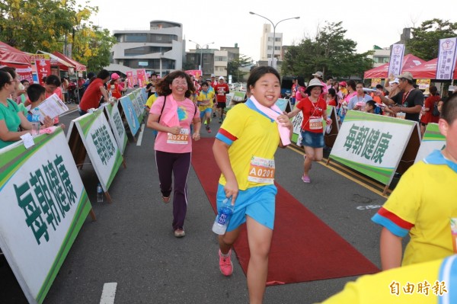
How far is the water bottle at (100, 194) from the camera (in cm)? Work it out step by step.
Edge pixels: (99, 182), (100, 202)
True span ≈ 31.4 cm
Apparent span = √((100 − 99)² + (202 − 182)²) = 20 px
Focal length ≈ 360 px
Depth = focal length × true span ÷ apparent span = 360 × 31.4 ÷ 20 = 565.2 cm
